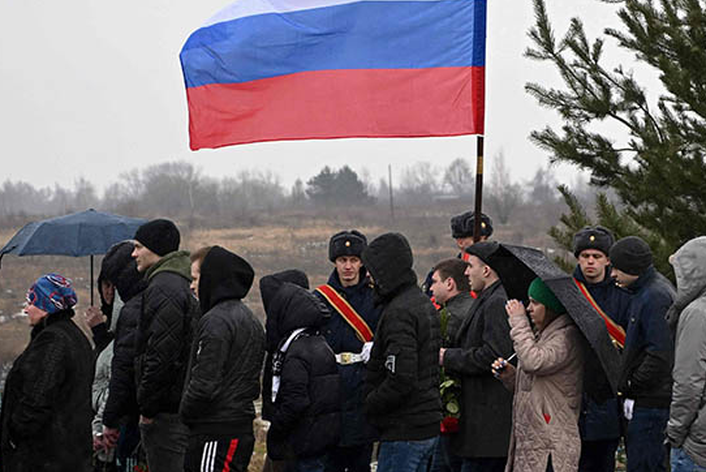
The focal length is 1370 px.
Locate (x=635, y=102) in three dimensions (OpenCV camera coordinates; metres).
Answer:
(2.46, -1.16, 11.94)

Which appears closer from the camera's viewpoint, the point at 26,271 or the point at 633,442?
the point at 633,442

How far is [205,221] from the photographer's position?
78.0 m

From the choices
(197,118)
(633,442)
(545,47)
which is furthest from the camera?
(545,47)

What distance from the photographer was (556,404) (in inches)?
283

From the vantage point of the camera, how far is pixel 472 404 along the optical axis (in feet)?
24.8

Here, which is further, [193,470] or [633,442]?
[633,442]

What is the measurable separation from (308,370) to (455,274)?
102cm

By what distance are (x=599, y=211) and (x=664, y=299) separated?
450 cm

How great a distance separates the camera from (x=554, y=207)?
260 feet

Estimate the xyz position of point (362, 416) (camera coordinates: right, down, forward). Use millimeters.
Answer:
(62, 1137, 8665)

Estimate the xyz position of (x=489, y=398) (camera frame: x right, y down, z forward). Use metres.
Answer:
(0.75, 0.89, 7.54)

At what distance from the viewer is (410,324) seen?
690cm

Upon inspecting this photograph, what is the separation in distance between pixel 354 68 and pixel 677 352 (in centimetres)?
357

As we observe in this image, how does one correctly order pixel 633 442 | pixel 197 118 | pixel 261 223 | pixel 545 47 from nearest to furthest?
pixel 633 442 < pixel 197 118 < pixel 545 47 < pixel 261 223

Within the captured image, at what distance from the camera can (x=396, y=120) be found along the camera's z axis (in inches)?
362

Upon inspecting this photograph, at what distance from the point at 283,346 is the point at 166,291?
3.99ft

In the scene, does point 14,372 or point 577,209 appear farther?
point 577,209

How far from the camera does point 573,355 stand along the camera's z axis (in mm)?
7177

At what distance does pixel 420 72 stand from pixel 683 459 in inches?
138

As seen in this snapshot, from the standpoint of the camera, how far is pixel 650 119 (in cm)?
1179

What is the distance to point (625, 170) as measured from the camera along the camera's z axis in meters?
11.9

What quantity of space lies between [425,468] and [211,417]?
3.81 feet
